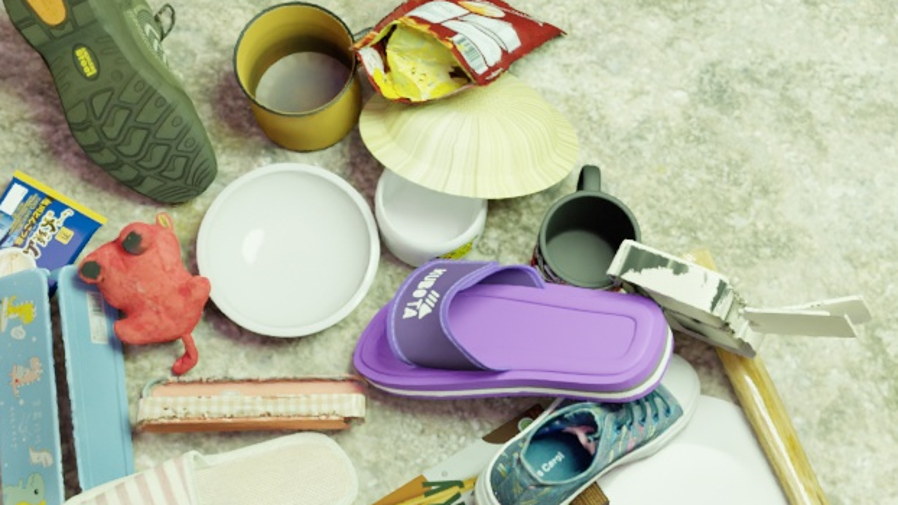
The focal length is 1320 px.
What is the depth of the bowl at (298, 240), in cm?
111.0
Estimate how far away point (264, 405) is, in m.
1.046
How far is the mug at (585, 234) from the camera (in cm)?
109.9
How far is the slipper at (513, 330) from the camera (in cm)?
102.3
